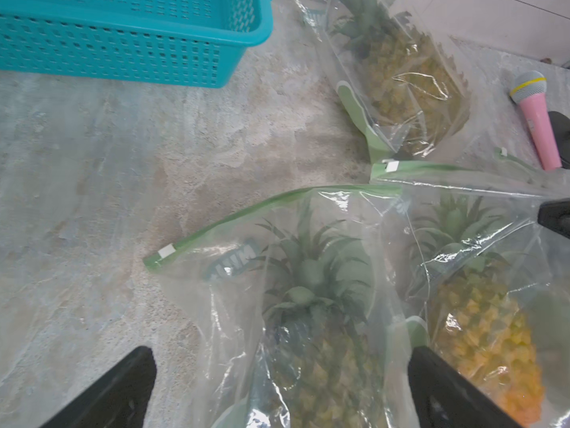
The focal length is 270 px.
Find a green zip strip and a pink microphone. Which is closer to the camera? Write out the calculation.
Green zip strip: pixel (155, 262), depth ≈ 25.6 cm
Pink microphone: pixel (529, 86), depth ≈ 48.4 cm
Compare the depths: 25.6 < 48.4
Answer: green zip strip
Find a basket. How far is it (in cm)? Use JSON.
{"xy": [77, 29], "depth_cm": 22.5}
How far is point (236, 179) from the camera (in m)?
0.306
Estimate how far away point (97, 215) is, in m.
0.256
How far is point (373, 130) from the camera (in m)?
0.301
